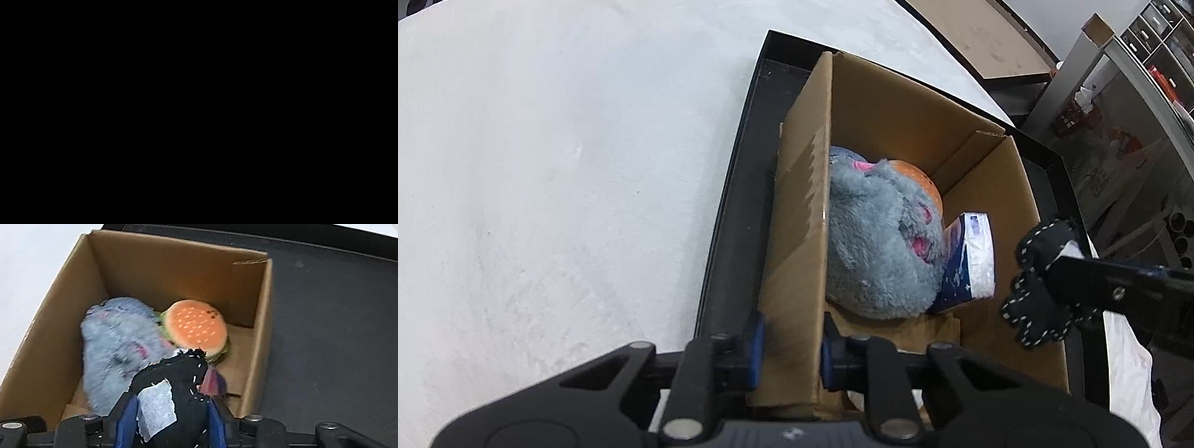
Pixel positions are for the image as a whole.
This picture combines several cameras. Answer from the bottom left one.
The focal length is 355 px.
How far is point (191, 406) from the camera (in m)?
0.133
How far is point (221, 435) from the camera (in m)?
0.108
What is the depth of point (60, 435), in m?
0.091
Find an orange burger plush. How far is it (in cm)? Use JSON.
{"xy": [195, 327], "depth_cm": 27.4}
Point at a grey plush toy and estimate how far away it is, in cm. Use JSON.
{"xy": [115, 341], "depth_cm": 23.8}
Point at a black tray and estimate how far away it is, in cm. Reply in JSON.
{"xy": [376, 307], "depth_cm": 30.6}
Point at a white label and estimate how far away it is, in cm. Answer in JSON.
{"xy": [172, 411], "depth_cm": 13.2}
